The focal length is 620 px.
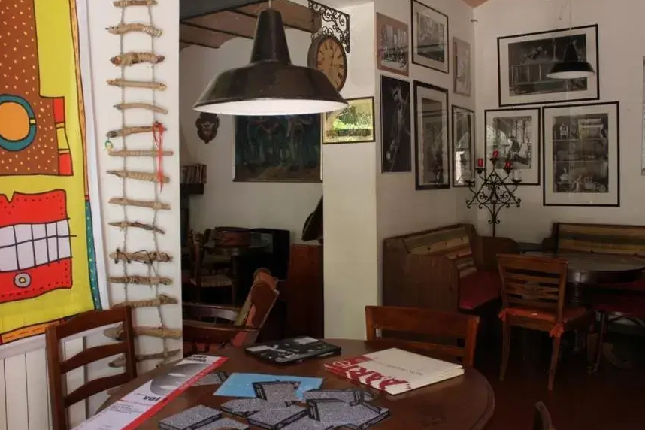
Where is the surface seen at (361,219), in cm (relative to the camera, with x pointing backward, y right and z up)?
(-437, 28, -3)

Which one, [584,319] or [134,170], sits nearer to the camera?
[134,170]

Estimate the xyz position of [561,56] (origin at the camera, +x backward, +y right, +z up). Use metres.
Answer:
(-5.76, 2.22, 1.48)

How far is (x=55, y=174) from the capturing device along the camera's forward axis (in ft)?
7.77

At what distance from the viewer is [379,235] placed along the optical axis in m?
4.37

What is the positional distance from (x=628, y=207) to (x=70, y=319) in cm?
491

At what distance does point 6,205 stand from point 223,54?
5.09 m

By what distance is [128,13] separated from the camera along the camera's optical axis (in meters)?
2.61

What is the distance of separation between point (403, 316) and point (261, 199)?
168 inches

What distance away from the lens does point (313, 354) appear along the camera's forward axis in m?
2.23

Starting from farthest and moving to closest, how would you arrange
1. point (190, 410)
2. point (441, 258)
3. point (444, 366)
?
point (441, 258) > point (444, 366) > point (190, 410)

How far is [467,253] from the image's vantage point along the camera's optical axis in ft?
17.6

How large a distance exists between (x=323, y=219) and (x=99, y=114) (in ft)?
7.70

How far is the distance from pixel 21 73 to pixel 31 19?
213mm

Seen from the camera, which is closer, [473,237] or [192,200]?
[473,237]

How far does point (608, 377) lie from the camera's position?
14.2ft

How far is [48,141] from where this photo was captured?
2.34 meters

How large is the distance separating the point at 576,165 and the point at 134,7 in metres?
4.48

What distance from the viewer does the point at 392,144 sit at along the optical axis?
452 centimetres

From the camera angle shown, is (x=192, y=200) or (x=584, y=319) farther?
(x=192, y=200)

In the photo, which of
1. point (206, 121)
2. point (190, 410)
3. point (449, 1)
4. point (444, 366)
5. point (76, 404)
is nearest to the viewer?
point (190, 410)

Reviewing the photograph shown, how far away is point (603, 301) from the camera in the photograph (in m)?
4.50

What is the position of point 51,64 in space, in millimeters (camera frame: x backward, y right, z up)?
(-2342, -1046, 581)
